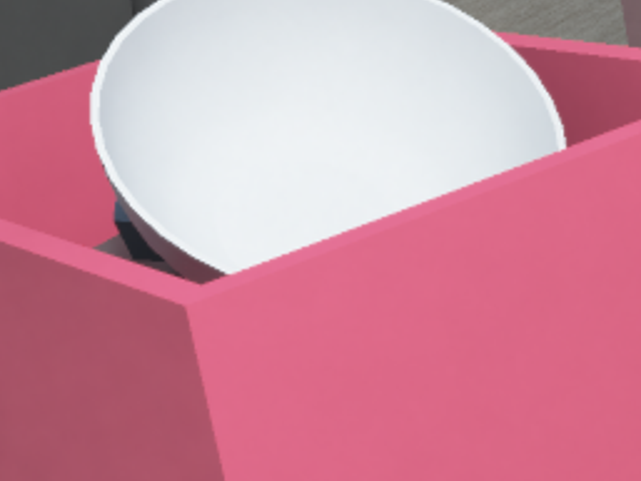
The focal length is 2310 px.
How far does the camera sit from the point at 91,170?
3.564 feet

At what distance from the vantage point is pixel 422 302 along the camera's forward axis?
0.746 meters

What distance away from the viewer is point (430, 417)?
75.4 cm

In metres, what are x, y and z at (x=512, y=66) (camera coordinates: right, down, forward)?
(0.075, -0.068, 0.906)

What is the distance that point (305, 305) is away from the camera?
72.3 centimetres

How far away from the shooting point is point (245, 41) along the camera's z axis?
36.55 inches

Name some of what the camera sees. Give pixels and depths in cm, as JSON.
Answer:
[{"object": "bowl", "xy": [303, 113], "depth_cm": 93.8}]

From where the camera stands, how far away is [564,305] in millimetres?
777

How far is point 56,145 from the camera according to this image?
42.32 inches

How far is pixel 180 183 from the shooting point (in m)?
0.904
